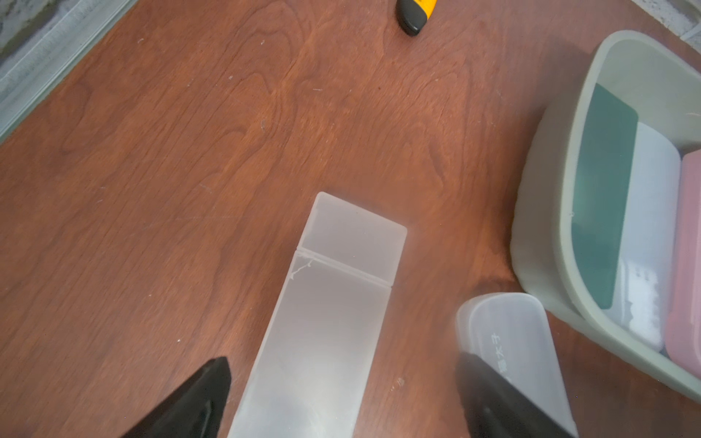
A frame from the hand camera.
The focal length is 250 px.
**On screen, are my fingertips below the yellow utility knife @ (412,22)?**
yes

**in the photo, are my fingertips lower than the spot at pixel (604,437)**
no

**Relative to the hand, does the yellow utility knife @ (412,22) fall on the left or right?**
right

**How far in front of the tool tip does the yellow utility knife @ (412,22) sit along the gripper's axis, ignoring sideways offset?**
22.8 centimeters

